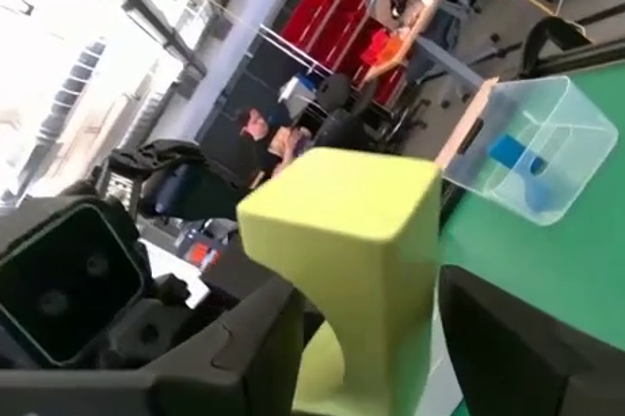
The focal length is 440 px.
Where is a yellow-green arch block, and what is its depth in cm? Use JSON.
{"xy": [339, 220], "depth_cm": 7.1}
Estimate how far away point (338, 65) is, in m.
4.027
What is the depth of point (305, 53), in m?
4.061
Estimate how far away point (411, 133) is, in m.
3.707
